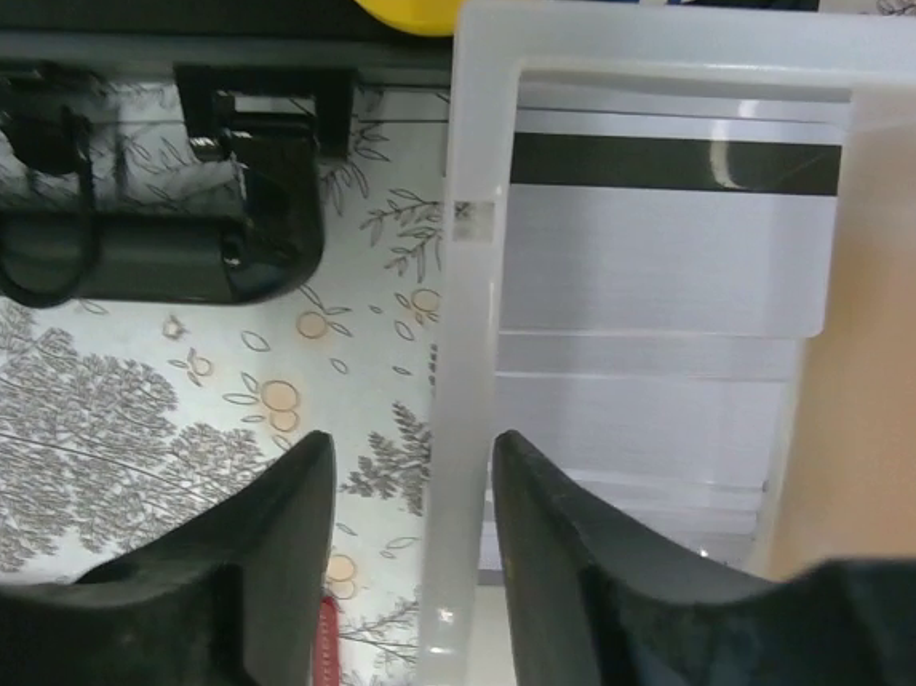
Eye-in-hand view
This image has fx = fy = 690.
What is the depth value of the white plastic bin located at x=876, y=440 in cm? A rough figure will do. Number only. 17
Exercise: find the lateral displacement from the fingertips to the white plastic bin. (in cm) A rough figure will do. right: 11
